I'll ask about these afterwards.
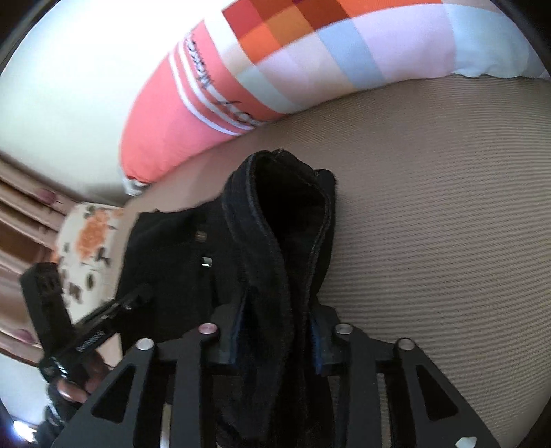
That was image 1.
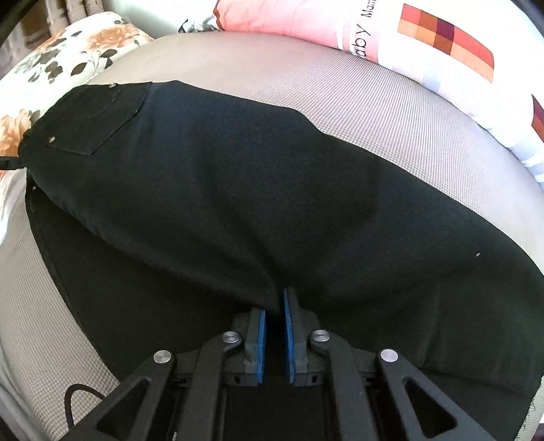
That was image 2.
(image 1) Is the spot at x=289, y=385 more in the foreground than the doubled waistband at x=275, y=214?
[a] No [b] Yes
b
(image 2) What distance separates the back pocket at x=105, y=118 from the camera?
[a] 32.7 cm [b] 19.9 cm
b
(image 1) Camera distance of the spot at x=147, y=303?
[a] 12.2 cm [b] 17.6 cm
b
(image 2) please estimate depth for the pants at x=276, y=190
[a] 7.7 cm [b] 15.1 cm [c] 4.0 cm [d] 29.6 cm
b
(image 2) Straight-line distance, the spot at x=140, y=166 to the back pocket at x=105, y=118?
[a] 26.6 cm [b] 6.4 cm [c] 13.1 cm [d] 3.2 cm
c
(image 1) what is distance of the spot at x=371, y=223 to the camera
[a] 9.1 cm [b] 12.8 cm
b
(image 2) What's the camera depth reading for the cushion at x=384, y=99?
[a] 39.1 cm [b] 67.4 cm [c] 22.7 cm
c
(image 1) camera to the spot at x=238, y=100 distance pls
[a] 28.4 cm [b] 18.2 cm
b
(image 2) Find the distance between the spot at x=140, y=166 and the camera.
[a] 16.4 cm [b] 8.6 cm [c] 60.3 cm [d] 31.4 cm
a
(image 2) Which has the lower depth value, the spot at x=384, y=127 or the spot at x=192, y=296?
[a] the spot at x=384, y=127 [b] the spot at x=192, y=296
b
